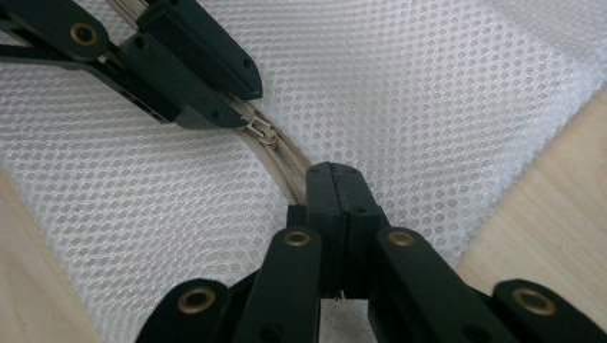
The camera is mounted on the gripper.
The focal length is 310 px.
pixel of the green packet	No green packet visible
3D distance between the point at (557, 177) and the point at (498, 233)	3 centimetres
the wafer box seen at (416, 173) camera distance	Can't see any wafer box
